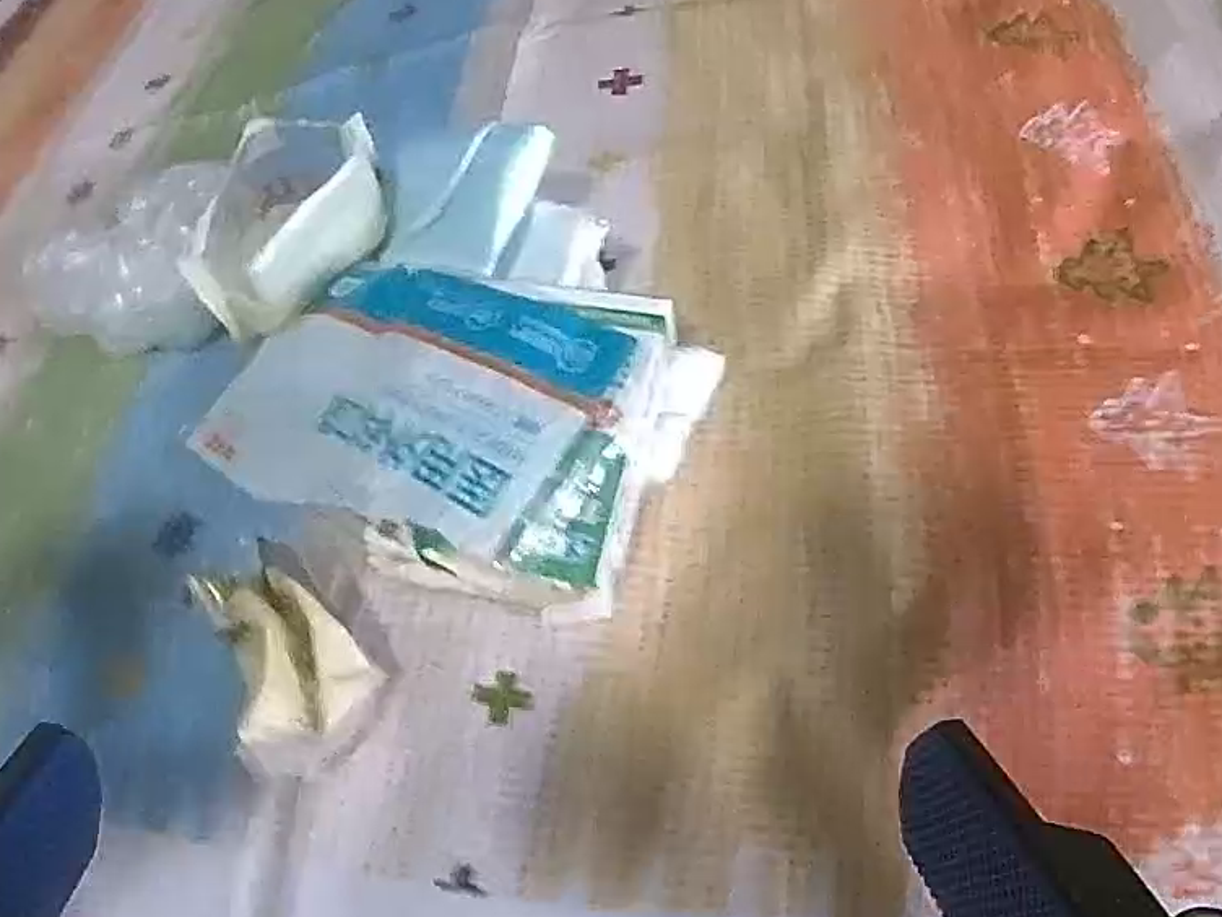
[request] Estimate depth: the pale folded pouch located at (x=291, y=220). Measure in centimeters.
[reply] 35.8
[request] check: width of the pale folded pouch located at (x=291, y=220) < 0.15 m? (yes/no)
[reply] Yes
